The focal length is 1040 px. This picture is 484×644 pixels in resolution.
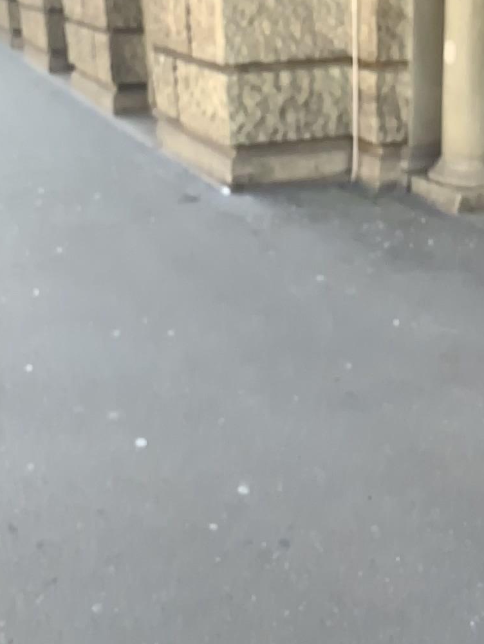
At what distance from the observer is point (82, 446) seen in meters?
3.34

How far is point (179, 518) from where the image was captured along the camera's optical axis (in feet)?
9.59

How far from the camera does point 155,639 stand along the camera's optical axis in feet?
7.99

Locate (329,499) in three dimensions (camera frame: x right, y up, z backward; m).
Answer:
(0.25, -0.50, -2.99)

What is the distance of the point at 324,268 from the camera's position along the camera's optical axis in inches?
192

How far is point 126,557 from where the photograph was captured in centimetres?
275

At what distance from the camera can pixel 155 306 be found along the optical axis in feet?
14.7

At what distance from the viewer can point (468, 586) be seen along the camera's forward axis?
2584mm

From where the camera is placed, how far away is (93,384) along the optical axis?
149 inches

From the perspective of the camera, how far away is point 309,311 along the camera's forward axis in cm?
437

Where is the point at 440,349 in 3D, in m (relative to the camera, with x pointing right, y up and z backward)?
(0.76, -0.11, -3.97)
